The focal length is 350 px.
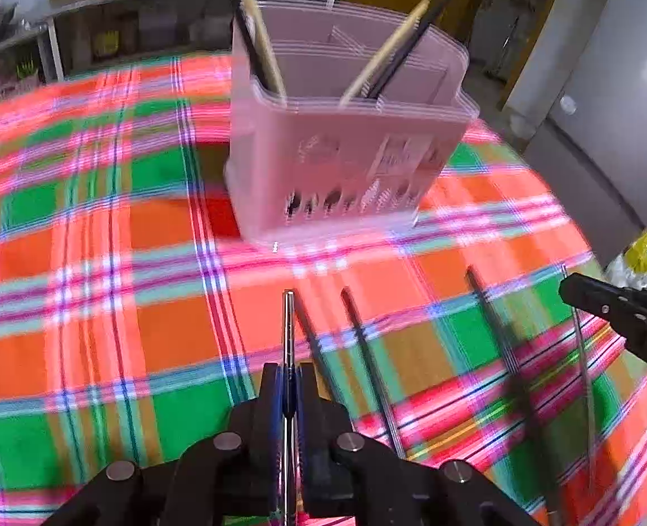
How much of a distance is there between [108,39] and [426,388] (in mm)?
1542

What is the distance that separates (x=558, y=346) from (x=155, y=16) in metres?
1.589

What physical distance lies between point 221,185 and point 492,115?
9.454 feet

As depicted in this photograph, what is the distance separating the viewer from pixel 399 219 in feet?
0.888

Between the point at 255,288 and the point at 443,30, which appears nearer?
the point at 255,288

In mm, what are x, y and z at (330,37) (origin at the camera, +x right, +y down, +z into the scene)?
(9, -160, 207)

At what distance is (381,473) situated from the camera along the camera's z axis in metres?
0.065

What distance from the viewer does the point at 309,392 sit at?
0.325 feet

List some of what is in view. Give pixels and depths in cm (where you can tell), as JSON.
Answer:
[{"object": "desk", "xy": [31, 250], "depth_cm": 18.1}, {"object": "pink utensil caddy", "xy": [340, 138], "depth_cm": 17.7}, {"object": "thin silver chopstick", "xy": [288, 324]}]

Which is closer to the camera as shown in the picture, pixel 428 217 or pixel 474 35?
pixel 428 217

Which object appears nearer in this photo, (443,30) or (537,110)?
(443,30)

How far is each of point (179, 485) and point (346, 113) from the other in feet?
0.542

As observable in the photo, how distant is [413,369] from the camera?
20.4 centimetres

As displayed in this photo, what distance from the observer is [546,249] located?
30.5 centimetres

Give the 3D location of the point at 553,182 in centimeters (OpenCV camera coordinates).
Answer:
(77.9, -27.9, 95.3)

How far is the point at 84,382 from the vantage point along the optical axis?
149 millimetres

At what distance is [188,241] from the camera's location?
218 millimetres

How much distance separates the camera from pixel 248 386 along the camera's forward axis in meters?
0.176
